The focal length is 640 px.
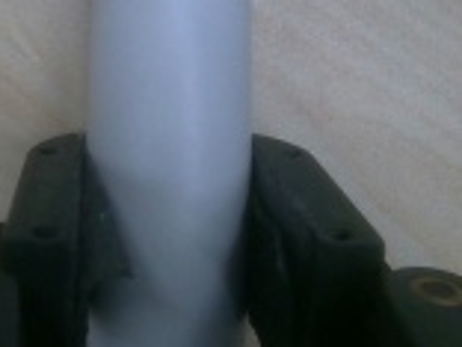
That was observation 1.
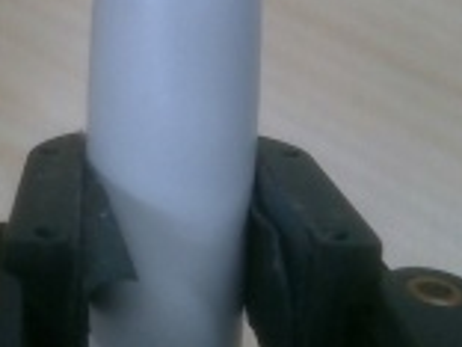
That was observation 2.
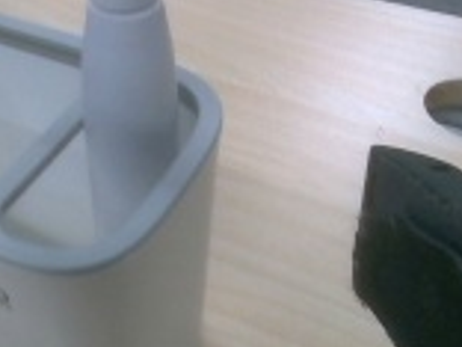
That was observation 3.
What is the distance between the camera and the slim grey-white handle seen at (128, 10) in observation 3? About 13.3 centimetres
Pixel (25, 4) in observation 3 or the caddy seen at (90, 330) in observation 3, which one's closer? The caddy seen at (90, 330) in observation 3
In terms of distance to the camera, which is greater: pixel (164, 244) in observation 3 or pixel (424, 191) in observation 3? Pixel (164, 244) in observation 3
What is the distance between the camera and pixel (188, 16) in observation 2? About 8.4 centimetres
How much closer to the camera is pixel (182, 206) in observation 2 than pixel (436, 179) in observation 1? 3.7 centimetres
